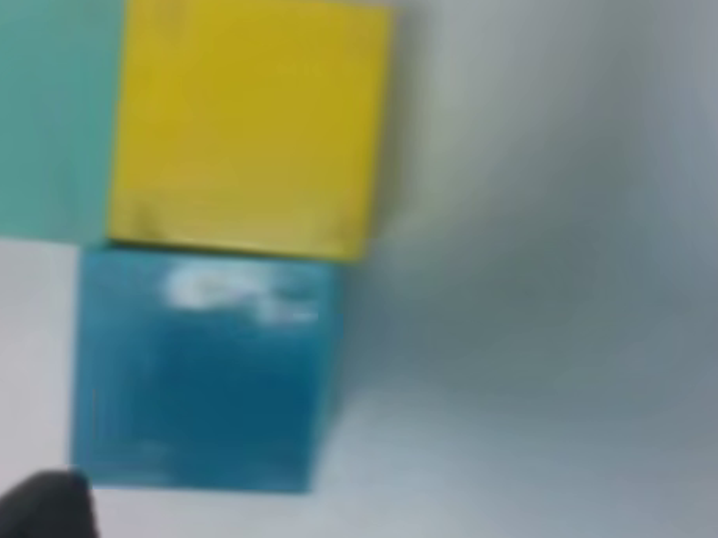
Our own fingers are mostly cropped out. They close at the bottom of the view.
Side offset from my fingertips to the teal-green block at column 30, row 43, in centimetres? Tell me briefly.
It's 6.7 centimeters to the left.
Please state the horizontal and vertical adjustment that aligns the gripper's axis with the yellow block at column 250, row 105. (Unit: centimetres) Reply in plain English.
3.4 centimeters to the left and 4.1 centimeters up to line up with the yellow block at column 250, row 105.
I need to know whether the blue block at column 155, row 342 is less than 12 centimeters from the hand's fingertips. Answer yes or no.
Yes
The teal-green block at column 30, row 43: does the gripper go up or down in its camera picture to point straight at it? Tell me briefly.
Shift up.
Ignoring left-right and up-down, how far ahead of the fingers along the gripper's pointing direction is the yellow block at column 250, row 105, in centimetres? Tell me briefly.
Approx. 4.8 centimeters.
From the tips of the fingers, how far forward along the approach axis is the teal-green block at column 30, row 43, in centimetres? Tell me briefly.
5.0 centimeters from the fingertips.
